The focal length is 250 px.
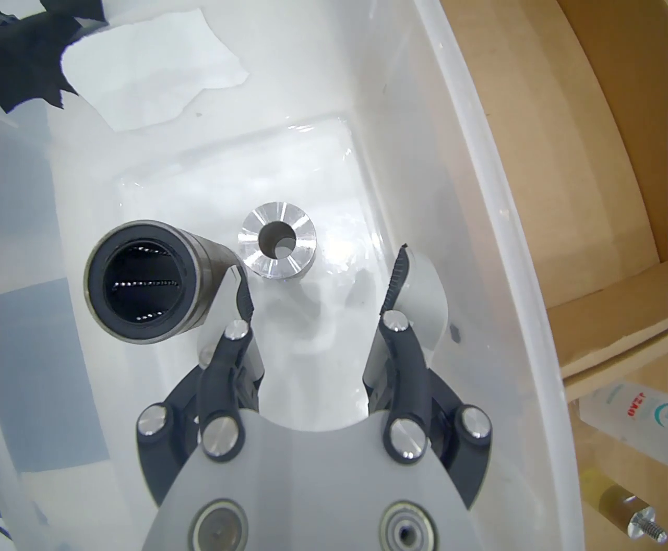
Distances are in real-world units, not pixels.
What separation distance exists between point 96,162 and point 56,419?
0.183m

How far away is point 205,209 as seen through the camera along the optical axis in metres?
0.171

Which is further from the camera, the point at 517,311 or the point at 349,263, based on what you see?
the point at 349,263

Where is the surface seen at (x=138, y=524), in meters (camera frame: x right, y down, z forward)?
(-0.132, 0.186, 0.159)

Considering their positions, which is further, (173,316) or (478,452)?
(173,316)

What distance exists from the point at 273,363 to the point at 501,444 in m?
0.131

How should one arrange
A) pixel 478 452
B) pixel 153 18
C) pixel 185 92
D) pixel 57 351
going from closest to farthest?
pixel 478 452 → pixel 153 18 → pixel 185 92 → pixel 57 351

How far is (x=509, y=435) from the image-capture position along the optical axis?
0.094m

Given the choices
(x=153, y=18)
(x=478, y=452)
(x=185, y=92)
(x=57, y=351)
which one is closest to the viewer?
(x=478, y=452)

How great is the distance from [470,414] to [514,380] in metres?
0.031

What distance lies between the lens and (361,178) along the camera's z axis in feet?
0.565

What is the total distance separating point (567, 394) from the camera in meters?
0.101

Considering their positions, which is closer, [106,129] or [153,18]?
[153,18]

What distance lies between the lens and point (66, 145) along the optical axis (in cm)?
12.9

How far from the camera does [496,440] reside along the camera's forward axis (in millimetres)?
105

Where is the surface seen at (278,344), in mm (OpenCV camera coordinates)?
(-30, 53, 168)

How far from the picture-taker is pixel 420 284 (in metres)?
0.095

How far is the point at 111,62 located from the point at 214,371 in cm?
13.3

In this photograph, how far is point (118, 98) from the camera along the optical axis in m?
0.115

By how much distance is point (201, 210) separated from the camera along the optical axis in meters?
0.171

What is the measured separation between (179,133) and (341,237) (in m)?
0.121

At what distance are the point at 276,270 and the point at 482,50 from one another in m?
0.230

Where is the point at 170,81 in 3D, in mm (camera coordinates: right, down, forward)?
(-74, -89, 115)
